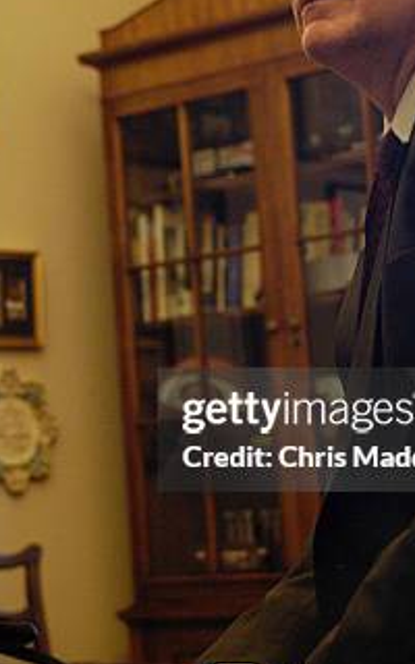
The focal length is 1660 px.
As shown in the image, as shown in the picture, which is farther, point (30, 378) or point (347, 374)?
point (30, 378)

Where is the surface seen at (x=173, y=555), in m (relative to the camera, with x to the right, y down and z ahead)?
(-0.10, 0.65, 4.90)

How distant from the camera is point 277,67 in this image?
4581 mm

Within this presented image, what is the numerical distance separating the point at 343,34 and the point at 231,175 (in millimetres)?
3079

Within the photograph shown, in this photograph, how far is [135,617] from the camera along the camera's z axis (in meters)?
4.93

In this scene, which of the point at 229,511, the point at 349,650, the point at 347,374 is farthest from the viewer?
the point at 229,511

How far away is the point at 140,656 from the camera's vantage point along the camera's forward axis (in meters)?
5.03

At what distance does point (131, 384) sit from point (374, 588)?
3.67 metres

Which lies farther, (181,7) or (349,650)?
(181,7)

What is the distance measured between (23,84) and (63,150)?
0.25 meters

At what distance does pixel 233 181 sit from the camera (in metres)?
4.75

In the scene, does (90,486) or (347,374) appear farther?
(90,486)

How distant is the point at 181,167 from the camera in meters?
4.89

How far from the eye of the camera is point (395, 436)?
151cm

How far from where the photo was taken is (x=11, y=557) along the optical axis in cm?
444

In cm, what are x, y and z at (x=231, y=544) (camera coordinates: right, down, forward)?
(7, 59, 469)

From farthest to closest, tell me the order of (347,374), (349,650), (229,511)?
(229,511)
(347,374)
(349,650)

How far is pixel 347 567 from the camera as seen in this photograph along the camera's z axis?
5.06 ft

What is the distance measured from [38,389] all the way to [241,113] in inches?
42.9

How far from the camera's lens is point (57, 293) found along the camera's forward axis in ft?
17.2

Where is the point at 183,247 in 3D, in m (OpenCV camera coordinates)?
(-0.07, -0.25, 4.89)

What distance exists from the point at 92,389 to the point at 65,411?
0.45 ft

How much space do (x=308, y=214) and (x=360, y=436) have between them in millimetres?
3047
